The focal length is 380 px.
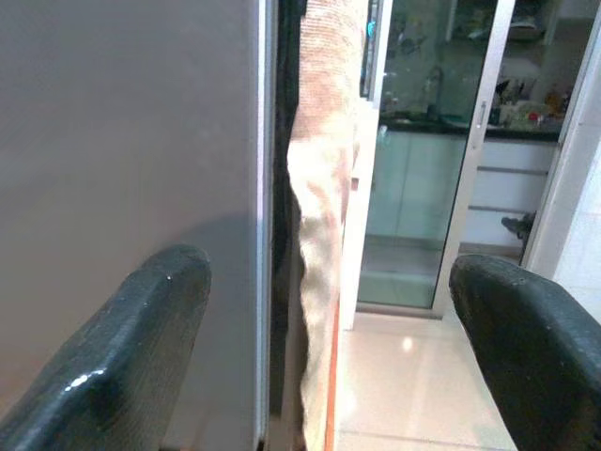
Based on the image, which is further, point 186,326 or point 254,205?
point 254,205

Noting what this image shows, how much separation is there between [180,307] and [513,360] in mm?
66

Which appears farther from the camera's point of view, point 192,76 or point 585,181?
point 585,181

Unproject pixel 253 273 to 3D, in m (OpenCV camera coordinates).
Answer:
(-0.038, 0.036, 0.282)

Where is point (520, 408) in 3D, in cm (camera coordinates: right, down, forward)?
(4.0, 3.4, 7.1)

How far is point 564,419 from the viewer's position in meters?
0.061

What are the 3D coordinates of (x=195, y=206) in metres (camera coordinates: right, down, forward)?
(-0.076, -0.013, 0.268)

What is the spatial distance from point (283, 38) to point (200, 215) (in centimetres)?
12.8

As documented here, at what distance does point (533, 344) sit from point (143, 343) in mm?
68

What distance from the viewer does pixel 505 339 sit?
0.076 metres

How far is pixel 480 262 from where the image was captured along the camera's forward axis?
9.0 cm

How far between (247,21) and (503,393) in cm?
22.6

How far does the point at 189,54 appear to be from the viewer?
0.769 feet

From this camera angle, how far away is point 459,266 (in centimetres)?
9.7

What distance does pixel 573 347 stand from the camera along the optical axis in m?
0.060

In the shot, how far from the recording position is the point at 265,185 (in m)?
0.258

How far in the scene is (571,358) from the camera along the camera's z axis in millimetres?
59

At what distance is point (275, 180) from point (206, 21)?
0.343ft

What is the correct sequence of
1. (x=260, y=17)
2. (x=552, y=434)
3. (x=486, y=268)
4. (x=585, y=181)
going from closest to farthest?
(x=552, y=434), (x=486, y=268), (x=260, y=17), (x=585, y=181)

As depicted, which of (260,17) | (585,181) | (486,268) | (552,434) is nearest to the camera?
(552,434)

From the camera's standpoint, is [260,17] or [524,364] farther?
[260,17]

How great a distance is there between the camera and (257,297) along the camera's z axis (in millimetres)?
290

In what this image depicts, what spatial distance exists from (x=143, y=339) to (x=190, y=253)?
3.3 centimetres
